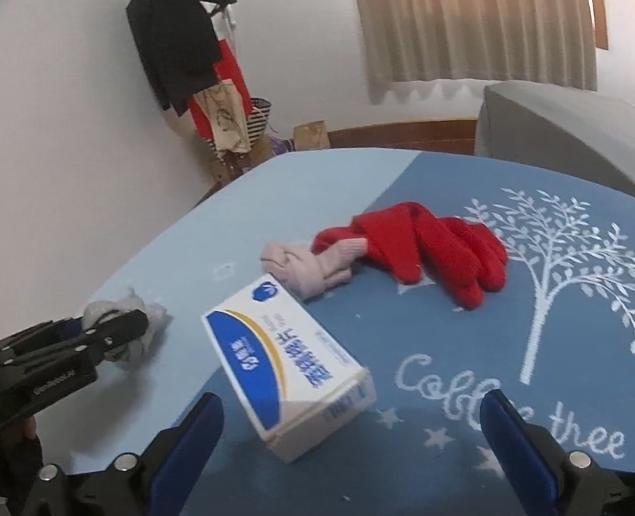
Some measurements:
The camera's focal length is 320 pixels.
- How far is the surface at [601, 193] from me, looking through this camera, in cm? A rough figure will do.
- Approx. 24 cm
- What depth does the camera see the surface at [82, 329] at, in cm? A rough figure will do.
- Approx. 18 cm
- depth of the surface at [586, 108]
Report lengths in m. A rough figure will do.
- Approx. 0.72 m
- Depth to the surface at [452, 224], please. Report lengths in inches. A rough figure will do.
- Approx. 8 in
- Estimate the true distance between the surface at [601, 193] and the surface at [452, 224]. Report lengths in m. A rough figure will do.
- Approx. 0.21 m
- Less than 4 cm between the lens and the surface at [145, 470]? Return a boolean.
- False
